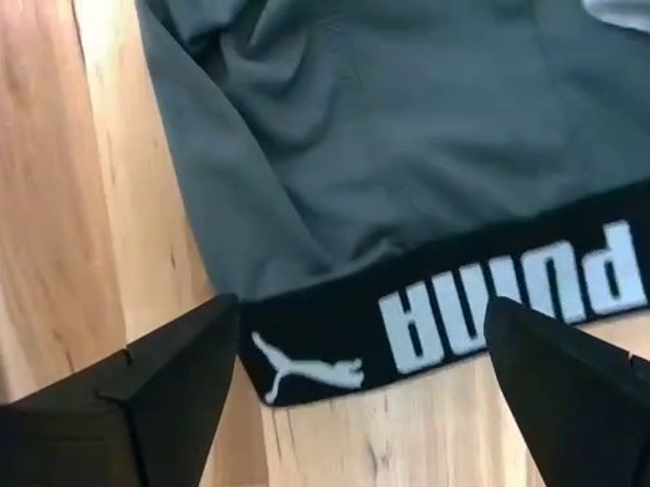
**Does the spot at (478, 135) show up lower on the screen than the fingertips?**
no

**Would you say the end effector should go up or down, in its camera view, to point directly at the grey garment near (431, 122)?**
up

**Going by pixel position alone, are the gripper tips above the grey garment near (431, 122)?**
no

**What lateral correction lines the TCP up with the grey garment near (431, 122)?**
right 1.0 inches

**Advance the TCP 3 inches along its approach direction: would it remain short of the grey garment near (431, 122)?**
no

